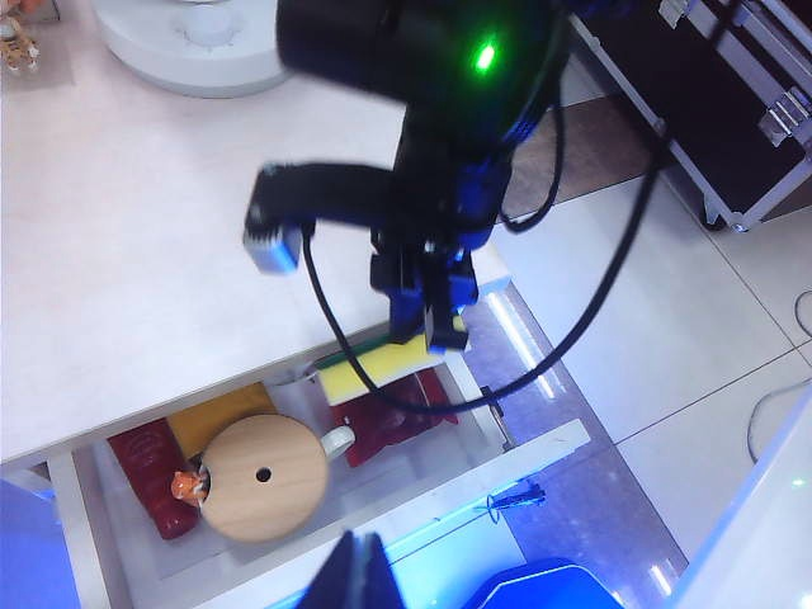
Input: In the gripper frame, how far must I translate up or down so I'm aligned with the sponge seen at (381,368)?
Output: For the arm to point straight at the sponge seen at (381,368), its up/down shift in gripper coordinates is 5.7 inches down.
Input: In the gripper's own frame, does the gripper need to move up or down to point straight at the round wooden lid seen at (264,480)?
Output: It's down.
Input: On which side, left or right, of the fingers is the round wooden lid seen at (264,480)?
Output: I'd say left.
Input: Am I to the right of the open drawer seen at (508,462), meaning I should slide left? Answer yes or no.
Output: No.
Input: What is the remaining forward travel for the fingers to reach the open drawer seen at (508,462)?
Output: Something like 11.4 inches.
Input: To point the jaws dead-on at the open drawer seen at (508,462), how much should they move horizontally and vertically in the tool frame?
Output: The gripper should go 3.2 inches to the right and 10.4 inches down.
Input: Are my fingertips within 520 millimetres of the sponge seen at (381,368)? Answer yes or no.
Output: Yes.
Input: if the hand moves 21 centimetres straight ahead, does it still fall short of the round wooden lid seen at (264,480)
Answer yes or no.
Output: Yes.
